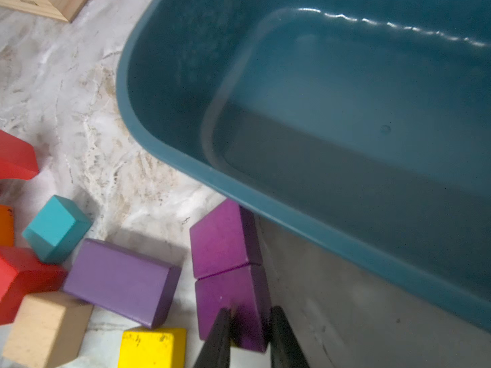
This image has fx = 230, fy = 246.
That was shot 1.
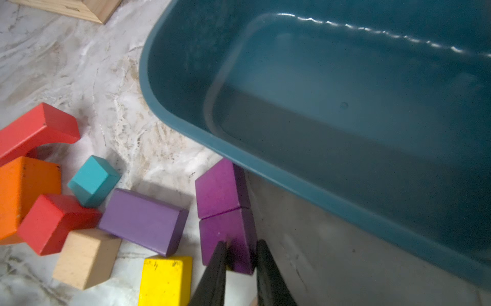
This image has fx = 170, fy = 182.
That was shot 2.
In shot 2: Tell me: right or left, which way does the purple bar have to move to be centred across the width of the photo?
right
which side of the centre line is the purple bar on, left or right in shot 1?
left
